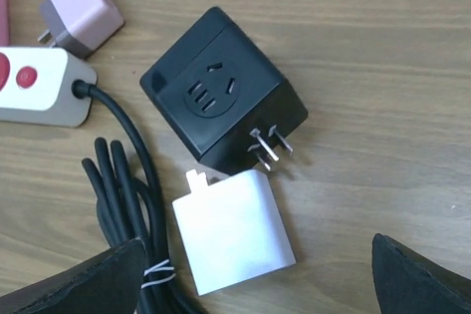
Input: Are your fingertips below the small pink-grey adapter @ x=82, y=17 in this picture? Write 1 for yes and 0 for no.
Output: 1
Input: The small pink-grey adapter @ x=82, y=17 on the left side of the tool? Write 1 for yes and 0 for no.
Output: 1
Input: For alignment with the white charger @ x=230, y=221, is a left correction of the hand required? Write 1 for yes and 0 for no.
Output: 1
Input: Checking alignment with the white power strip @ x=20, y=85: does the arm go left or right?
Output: left
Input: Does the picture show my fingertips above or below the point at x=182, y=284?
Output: above
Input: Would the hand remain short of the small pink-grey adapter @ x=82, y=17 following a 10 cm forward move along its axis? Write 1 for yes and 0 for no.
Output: 1
